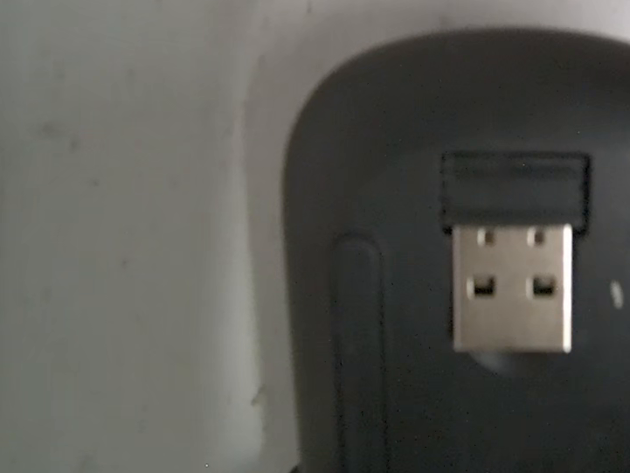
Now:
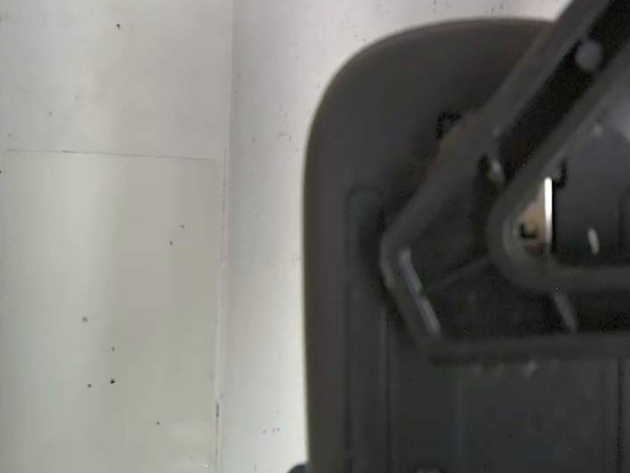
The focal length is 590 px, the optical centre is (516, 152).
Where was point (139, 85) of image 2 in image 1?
out of view
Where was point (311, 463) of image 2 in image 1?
on the gripper
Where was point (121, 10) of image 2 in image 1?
out of view
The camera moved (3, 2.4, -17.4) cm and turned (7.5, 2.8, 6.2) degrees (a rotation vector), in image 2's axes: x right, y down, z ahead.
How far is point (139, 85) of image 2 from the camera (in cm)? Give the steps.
In image 1: out of view, so can't triangulate
Depth ≈ 24.7 cm
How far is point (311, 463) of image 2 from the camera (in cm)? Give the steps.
In image 1: it moves with the camera, so can't triangulate
Depth ≈ 7.6 cm
